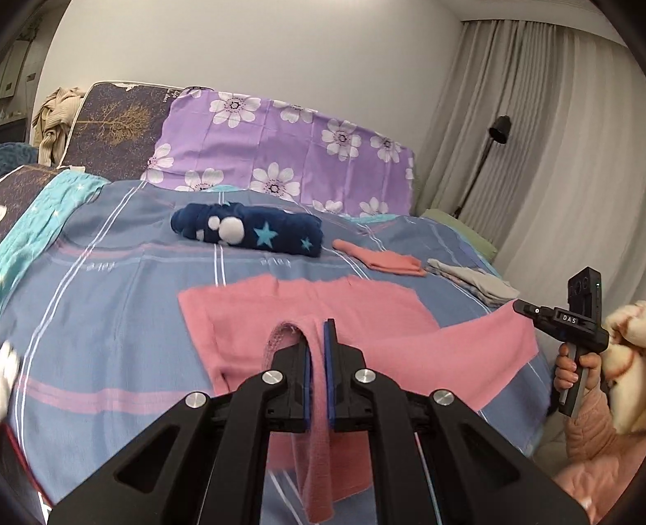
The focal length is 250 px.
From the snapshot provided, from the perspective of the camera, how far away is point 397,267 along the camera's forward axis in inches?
24.96

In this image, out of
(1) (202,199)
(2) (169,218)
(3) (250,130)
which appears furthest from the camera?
(3) (250,130)

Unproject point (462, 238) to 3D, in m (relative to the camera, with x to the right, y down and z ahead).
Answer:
(0.687, -0.119, 1.109)

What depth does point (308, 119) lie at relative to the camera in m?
1.15

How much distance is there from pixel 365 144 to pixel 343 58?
1.924ft

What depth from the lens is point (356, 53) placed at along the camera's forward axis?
1.15 m

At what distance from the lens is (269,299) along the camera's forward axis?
38.6 centimetres

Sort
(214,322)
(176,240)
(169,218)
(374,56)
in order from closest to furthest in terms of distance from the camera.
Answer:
(214,322), (176,240), (169,218), (374,56)

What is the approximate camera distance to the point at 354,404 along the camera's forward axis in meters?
0.07

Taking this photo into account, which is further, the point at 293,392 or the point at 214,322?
the point at 214,322

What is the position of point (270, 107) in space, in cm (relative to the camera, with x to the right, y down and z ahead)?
(-25.8, -76.2, 106.1)

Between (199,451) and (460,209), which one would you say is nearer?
(199,451)

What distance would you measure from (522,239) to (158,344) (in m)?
1.53

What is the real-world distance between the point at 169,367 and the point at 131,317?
4.04 inches

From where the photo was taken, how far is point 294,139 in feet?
3.71

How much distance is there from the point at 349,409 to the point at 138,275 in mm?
415

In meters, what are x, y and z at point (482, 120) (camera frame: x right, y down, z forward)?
(1.043, -0.925, 1.214)

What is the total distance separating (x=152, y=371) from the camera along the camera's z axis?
21.7 centimetres

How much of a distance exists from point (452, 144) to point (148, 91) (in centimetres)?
186.3

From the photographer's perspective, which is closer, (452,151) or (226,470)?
(226,470)

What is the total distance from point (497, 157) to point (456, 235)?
641 mm

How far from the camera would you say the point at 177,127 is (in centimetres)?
87.9

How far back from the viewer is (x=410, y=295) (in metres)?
0.53
